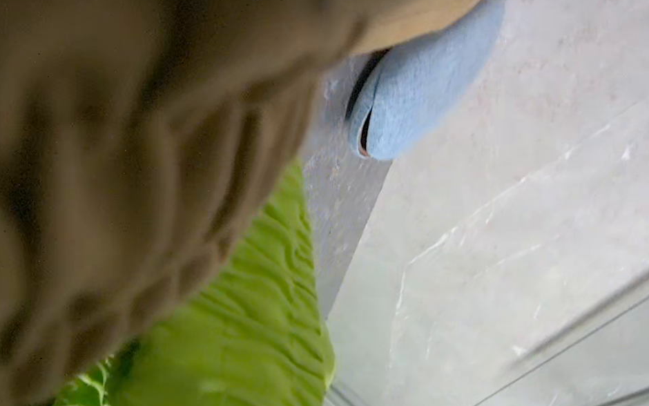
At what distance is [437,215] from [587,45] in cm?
20.1

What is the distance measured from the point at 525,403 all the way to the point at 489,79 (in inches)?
15.39

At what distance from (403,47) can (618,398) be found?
428 mm

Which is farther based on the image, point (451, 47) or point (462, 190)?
point (462, 190)

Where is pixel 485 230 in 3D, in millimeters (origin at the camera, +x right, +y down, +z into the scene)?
(147, 24, 454)

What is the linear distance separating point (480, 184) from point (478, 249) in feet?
0.249

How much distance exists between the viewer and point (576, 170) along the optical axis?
0.368 meters

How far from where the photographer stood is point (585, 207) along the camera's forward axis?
0.382 meters

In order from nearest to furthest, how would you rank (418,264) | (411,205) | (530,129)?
(530,129) < (411,205) < (418,264)

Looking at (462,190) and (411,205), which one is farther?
(411,205)

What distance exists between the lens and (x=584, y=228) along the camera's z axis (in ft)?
1.289

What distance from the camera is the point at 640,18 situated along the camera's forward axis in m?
0.289

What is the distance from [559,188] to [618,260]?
73 mm

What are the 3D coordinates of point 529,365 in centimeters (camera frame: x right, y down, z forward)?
(21.9, 16.6, 53.1)

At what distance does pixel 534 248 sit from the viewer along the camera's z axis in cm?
43.4

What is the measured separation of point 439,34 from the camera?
24.1cm

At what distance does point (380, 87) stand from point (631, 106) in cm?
19.4

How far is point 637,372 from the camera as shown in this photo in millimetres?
449

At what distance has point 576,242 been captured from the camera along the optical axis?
404 millimetres

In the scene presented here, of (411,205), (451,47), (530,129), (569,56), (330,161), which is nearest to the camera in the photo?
(451,47)

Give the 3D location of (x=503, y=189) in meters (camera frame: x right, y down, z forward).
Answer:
(0.149, -0.010, 0.414)

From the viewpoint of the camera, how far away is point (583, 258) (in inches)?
16.16
